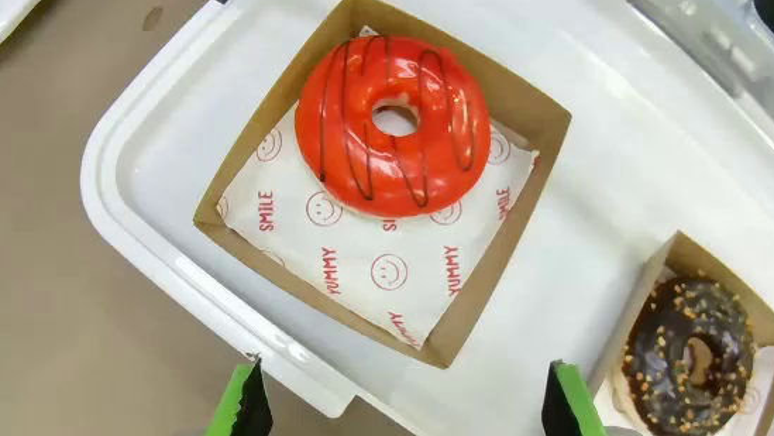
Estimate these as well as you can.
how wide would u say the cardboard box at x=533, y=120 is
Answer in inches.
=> 5.3 in
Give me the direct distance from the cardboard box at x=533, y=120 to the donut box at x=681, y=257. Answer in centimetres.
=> 11.1 cm
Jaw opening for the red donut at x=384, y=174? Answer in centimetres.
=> 8.9 cm
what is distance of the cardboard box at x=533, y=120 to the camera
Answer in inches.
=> 9.8 in
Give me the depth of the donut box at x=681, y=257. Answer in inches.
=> 9.8 in
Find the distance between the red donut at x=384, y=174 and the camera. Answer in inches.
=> 8.6 in
